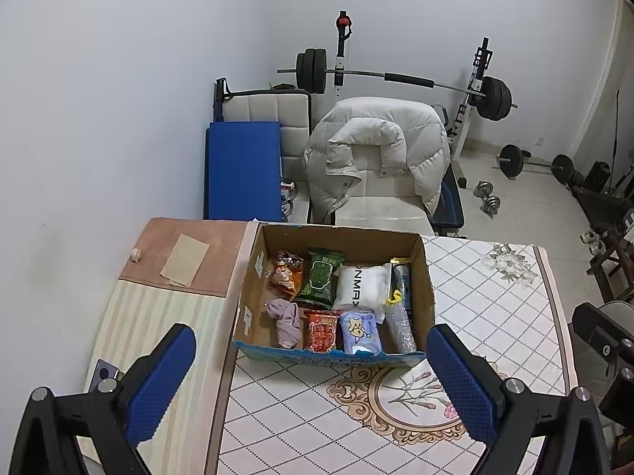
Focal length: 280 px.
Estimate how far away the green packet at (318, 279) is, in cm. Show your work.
True size ≈ 11.3 cm
Edge pixels: (313, 304), (326, 250)
Size in pixels = √((326 - 313)² + (304 - 250)²) = 56 px
Distance from the camera = focal length · true size / size in pixels = 280 · 11.3 / 56 = 56.5 cm
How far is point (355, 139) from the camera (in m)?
0.920
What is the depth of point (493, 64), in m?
1.443
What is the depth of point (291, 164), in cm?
115.6
